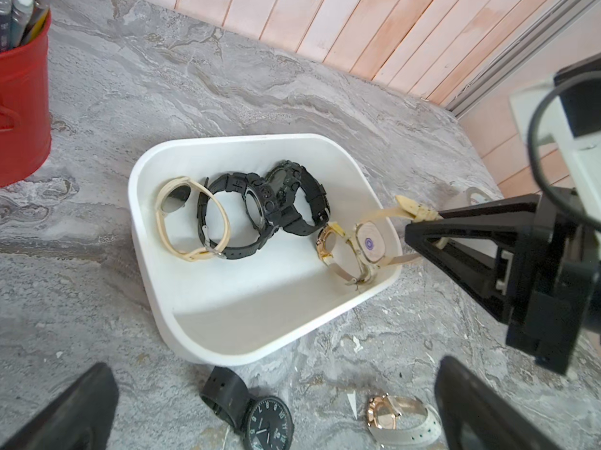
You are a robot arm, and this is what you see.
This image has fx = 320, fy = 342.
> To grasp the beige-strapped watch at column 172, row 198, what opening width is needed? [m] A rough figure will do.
0.06 meters wide.
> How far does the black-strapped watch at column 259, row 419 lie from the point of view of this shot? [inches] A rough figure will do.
9 inches from the camera.
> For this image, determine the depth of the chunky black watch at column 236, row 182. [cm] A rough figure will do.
Maybe 30 centimeters.
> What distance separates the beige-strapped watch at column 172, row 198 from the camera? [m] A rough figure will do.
Estimated at 0.28 meters.
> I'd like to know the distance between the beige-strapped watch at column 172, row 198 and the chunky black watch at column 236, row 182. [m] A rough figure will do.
Somewhere around 0.06 meters.
